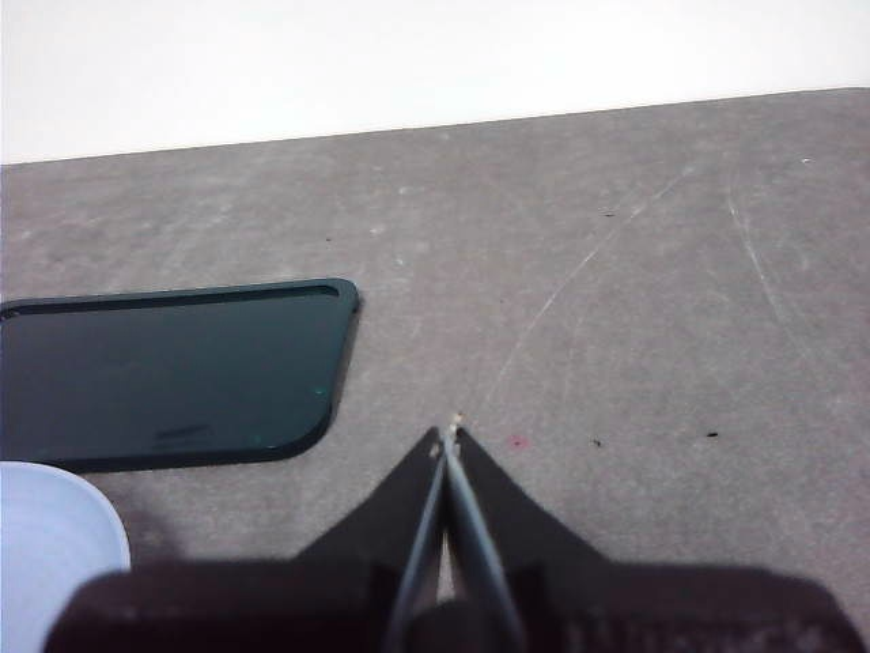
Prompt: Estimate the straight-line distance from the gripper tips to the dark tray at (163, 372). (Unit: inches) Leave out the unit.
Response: 11.3

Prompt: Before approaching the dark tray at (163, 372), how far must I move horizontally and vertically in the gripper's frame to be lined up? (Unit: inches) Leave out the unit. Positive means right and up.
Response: (-6.5, -3.3)

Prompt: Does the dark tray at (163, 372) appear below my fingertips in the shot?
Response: no

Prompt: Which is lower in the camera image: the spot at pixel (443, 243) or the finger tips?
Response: the finger tips

